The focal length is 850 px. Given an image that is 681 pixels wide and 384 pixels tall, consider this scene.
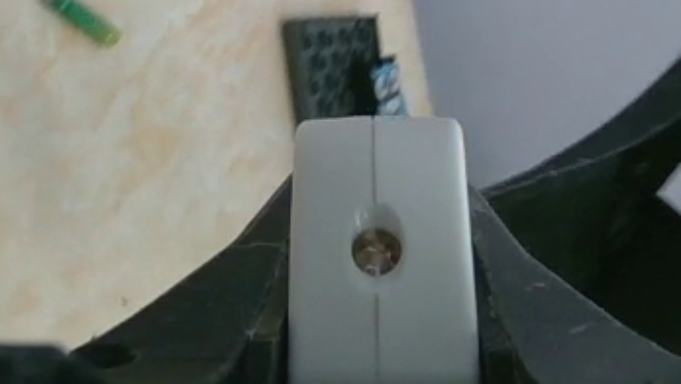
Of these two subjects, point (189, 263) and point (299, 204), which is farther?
point (189, 263)

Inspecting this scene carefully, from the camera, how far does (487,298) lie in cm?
9.5

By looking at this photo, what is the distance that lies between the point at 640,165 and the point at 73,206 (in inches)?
10.49

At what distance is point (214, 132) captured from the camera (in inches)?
19.87

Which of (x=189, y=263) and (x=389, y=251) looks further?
(x=189, y=263)

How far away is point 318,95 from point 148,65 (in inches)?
6.49

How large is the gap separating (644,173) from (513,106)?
58.7 centimetres

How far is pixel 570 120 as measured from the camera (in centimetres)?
81.0

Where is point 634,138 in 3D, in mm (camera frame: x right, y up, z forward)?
(88, 16, 250)

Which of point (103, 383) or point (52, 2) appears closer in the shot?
point (103, 383)

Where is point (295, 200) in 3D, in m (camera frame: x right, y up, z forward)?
(-0.005, -0.001, 0.098)

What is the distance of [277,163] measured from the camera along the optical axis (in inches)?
22.20

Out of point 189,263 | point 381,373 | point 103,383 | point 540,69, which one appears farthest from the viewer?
point 540,69

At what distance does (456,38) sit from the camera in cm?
83.5

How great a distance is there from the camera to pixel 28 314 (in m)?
0.385

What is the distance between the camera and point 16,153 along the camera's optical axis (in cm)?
38.0

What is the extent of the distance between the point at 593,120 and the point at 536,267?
0.736 m

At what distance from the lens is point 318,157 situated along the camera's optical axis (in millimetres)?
99

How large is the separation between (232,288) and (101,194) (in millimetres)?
344

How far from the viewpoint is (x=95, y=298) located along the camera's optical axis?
42.0 centimetres

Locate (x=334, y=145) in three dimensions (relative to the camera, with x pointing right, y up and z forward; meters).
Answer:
(-0.001, 0.006, 0.100)

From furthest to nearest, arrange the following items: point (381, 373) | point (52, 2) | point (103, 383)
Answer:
point (52, 2) > point (381, 373) > point (103, 383)

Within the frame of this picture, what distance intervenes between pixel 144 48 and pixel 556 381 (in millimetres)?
415
